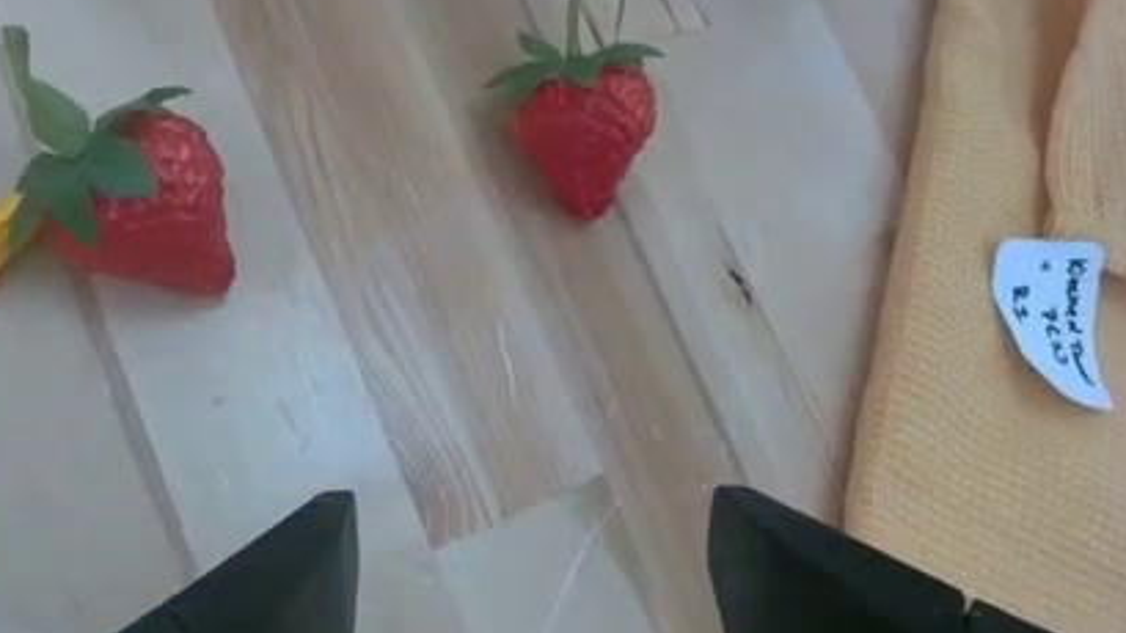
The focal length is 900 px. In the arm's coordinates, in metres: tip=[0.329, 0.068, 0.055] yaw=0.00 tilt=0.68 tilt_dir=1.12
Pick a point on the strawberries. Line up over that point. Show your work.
Strawberries: at (155, 194)
Spot straight below the gripper: (382, 548)
Offset right in the picture ~ -0.048 m
Offset up in the picture ~ 0.056 m
Picture right, in the arm's axes = (cos(yaw), sin(yaw)) = (cos(0.00), sin(0.00)) = (1.000, 0.000)
Picture up, in the arm's axes = (-sin(yaw), cos(yaw)) = (0.000, 1.000)
Move = offset right * picture right + offset up * picture up = -0.048 * (1.000, 0.000) + 0.056 * (0.000, 1.000) = (-0.048, 0.056) m
New position = tip + move = (0.329, 0.068) + (-0.048, 0.056) = (0.281, 0.124) m
Distance to move = sqrt((-0.048)**2 + 0.056**2) = 0.074 m
Lined up already (within 0.02 m)? 0.074 >= 0.02, so no
